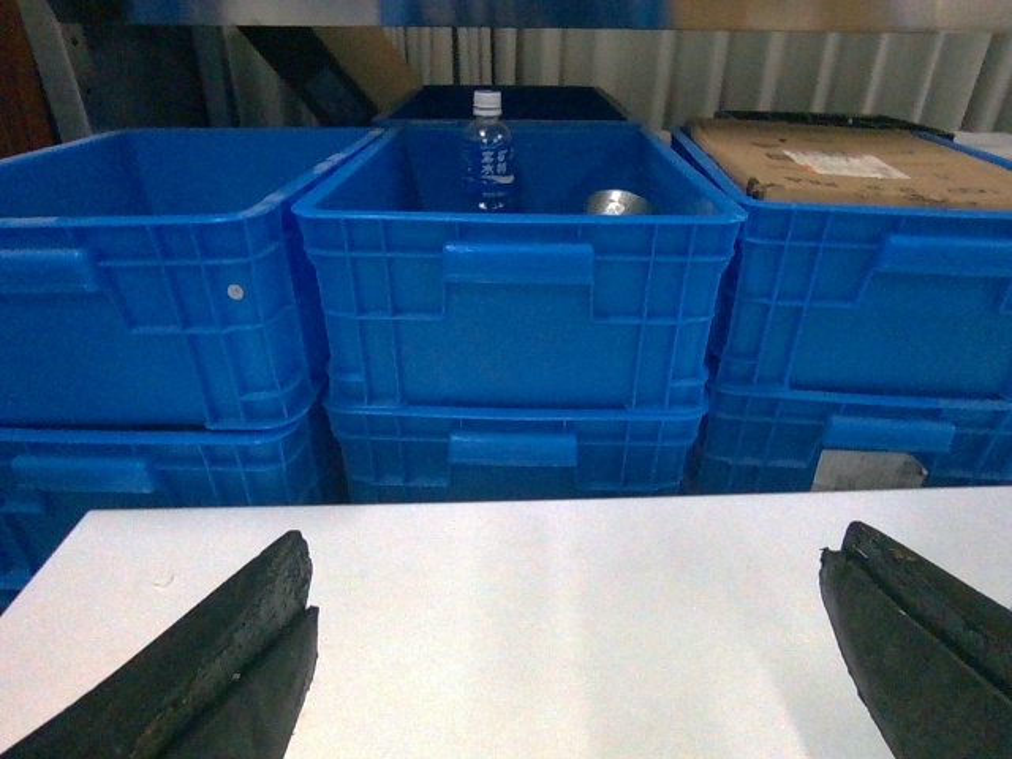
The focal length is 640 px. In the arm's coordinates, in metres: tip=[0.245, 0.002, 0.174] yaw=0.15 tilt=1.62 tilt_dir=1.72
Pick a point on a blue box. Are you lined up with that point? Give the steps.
Blue box: at (546, 307)
Where the gripper would land, going straight down: below the image
Error right in the image ≈ 0.011 m
Error up in the image ≈ 0.366 m
Image right, in the arm's axes = (cos(yaw), sin(yaw)) = (cos(0.15), sin(0.15)) = (0.989, 0.149)
Image up, in the arm's axes = (-sin(yaw), cos(yaw)) = (-0.149, 0.989)
Move = error right * image right + error up * image up = 0.011 * (0.989, 0.149) + 0.366 * (-0.149, 0.989) = (-0.044, 0.364) m
Goal = tip + move = (0.245, 0.002) + (-0.044, 0.364) = (0.201, 0.366) m
Distance to move = sqrt((-0.044)^2 + 0.364^2) = 0.367 m
Lined up (within 0.02 m)? 0.367 >= 0.02, so no
